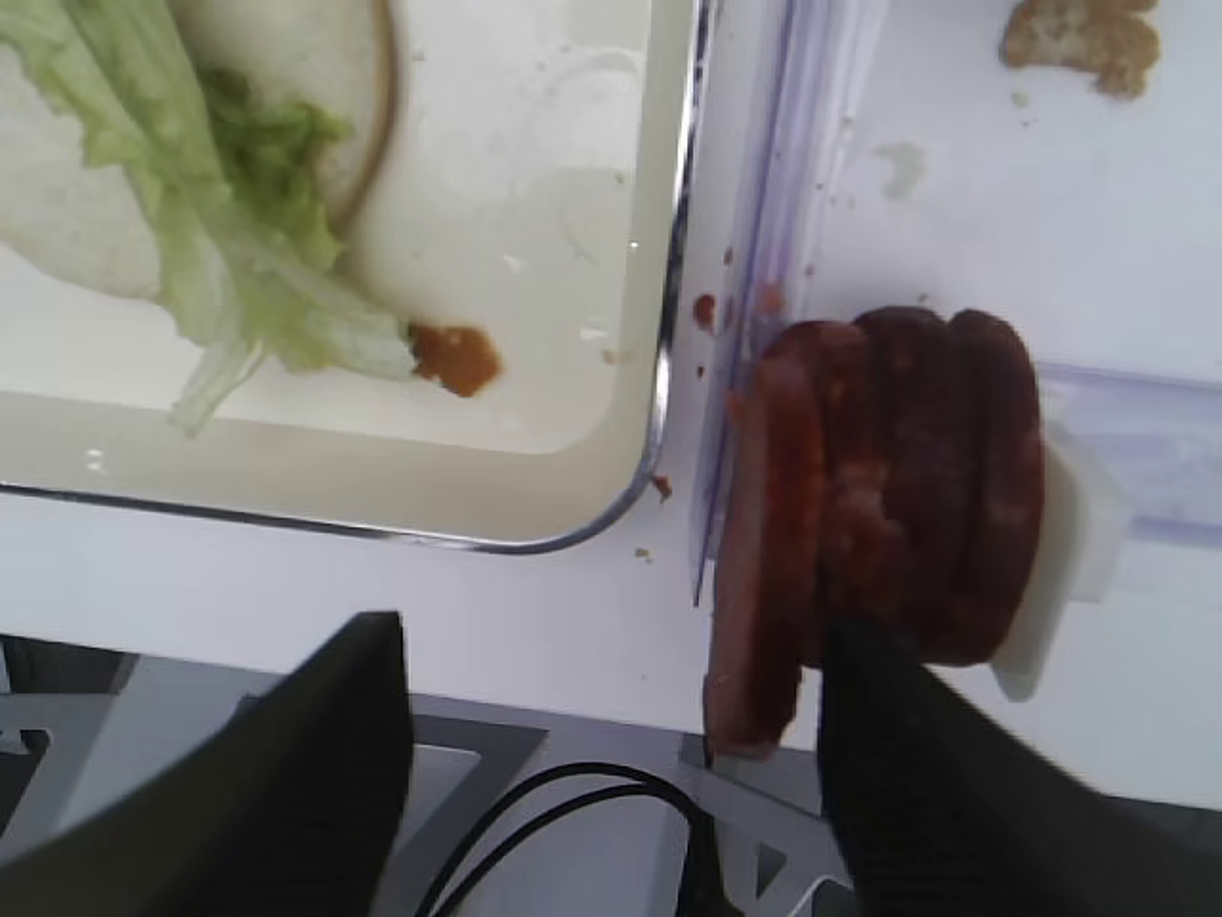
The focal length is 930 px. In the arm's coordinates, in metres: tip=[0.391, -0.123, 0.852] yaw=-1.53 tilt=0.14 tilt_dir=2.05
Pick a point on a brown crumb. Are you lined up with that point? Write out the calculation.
Brown crumb: pixel (1093, 37)
Going straight down, the gripper lands at: (656, 462)
Offset right in the picture ≈ 0.070 m
Offset up in the picture ≈ 0.073 m
Picture right, in the arm's axes = (cos(yaw), sin(yaw)) = (cos(-1.53), sin(-1.53)) = (0.041, -0.999)
Picture up, in the arm's axes = (-sin(yaw), cos(yaw)) = (0.999, 0.041)
Move = offset right * picture right + offset up * picture up = 0.070 * (0.041, -0.999) + 0.073 * (0.999, 0.041) = (0.076, -0.067) m
New position = tip + move = (0.391, -0.123) + (0.076, -0.067) = (0.467, -0.190) m
Distance to move = sqrt(0.076^2 + (-0.067)^2) = 0.101 m
Lined up (within 0.02 m)? 0.101 >= 0.02, so no
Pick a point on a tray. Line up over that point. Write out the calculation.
Tray: pixel (520, 214)
Going straight down, the gripper lands at: (656, 462)
Offset right in the picture ≈ -0.030 m
Offset up in the picture ≈ 0.041 m
Picture right, in the arm's axes = (cos(yaw), sin(yaw)) = (cos(-1.53), sin(-1.53)) = (0.041, -0.999)
Picture up, in the arm's axes = (-sin(yaw), cos(yaw)) = (0.999, 0.041)
Move = offset right * picture right + offset up * picture up = -0.030 * (0.041, -0.999) + 0.041 * (0.999, 0.041) = (0.040, 0.032) m
New position = tip + move = (0.391, -0.123) + (0.040, 0.032) = (0.431, -0.091) m
Distance to move = sqrt(0.040^2 + 0.032^2) = 0.051 m
Lined up before the move (within 0.02 m)? 0.051 >= 0.02, so no
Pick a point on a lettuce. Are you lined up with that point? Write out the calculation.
Lettuce: pixel (218, 170)
Going straight down, the gripper lands at: (656, 462)
Offset right in the picture ≈ -0.066 m
Offset up in the picture ≈ 0.055 m
Picture right, in the arm's axes = (cos(yaw), sin(yaw)) = (cos(-1.53), sin(-1.53)) = (0.041, -0.999)
Picture up, in the arm's axes = (-sin(yaw), cos(yaw)) = (0.999, 0.041)
Move = offset right * picture right + offset up * picture up = -0.066 * (0.041, -0.999) + 0.055 * (0.999, 0.041) = (0.052, 0.068) m
New position = tip + move = (0.391, -0.123) + (0.052, 0.068) = (0.443, -0.055) m
Distance to move = sqrt(0.052^2 + 0.068^2) = 0.086 m
Lined up (within 0.02 m)? 0.086 >= 0.02, so no
